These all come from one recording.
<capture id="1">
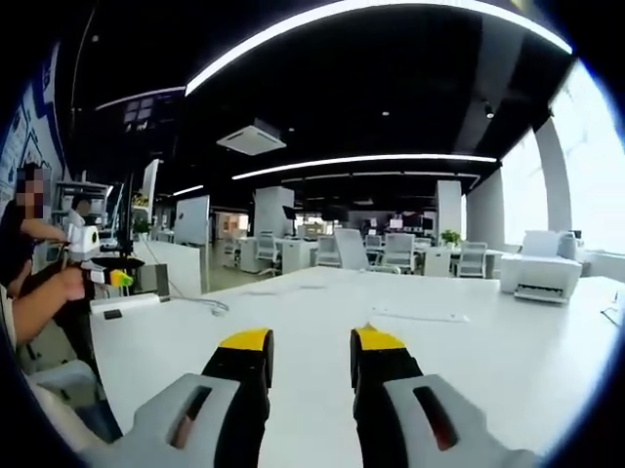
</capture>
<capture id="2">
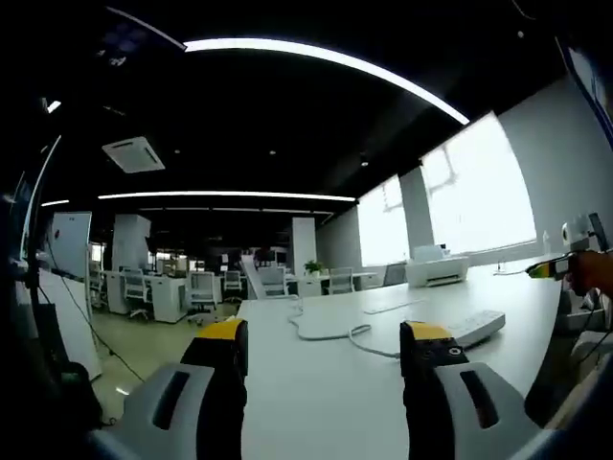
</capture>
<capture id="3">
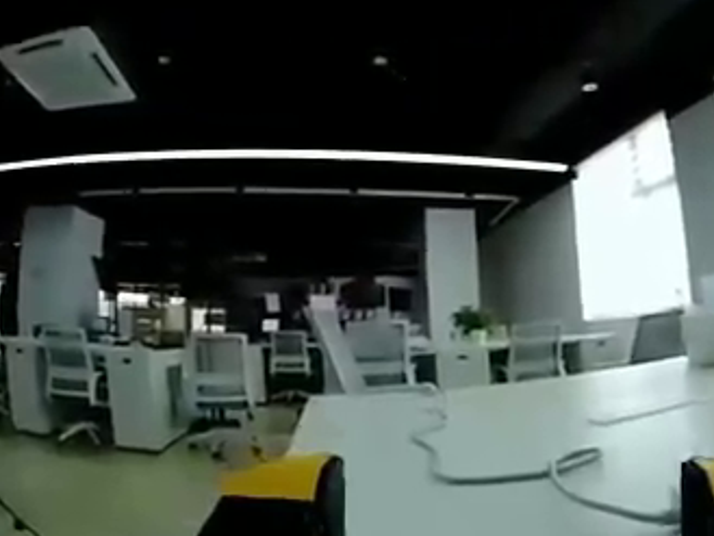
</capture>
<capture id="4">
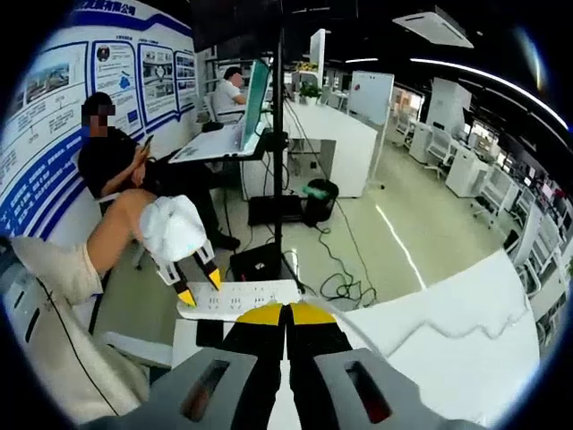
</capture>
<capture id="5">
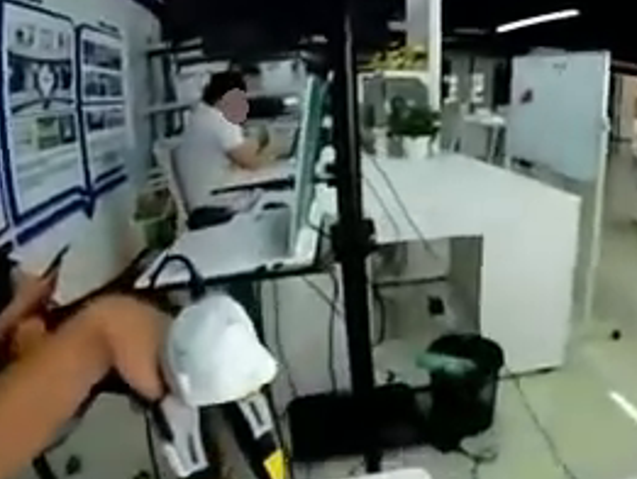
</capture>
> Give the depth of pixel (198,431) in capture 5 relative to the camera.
39 cm
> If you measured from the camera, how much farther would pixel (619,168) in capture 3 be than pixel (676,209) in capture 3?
75 cm
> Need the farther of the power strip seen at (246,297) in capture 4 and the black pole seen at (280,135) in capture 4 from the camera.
The black pole
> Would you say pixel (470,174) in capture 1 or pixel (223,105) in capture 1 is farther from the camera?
Pixel (470,174) in capture 1
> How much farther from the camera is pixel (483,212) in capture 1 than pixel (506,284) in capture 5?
189 cm
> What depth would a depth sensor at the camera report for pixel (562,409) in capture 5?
168 cm
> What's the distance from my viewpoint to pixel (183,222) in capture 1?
246 cm
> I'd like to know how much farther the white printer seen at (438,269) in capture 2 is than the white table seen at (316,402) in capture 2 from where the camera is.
91 cm
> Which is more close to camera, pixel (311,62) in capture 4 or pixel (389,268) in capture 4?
Pixel (389,268) in capture 4
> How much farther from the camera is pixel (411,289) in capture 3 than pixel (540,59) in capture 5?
374 cm
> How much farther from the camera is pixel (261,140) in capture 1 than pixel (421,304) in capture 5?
41 cm
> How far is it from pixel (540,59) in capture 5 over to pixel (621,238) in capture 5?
224 cm
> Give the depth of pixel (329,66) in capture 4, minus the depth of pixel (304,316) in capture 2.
304 cm
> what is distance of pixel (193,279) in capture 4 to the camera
113 cm
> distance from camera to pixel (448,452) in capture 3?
54 cm
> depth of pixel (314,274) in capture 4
121 cm
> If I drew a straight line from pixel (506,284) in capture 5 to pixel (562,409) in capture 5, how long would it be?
52 cm
